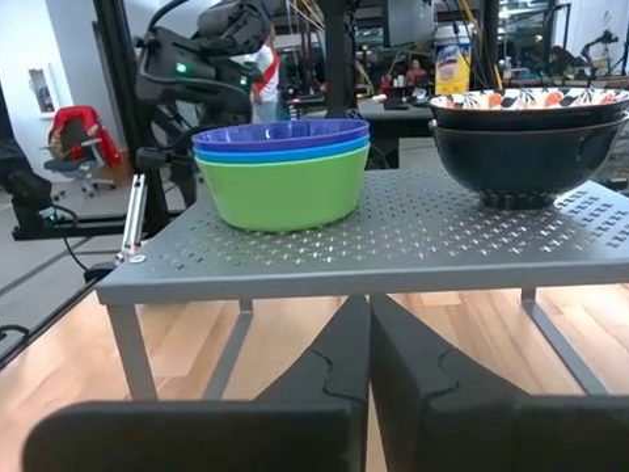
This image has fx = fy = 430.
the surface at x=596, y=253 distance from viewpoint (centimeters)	20.0
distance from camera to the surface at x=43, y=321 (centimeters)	51.3
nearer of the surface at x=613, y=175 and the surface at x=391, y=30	surface at x=391, y=30
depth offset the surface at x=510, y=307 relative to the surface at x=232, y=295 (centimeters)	23.0
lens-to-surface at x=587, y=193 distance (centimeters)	29.2
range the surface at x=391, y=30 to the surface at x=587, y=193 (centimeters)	97.0
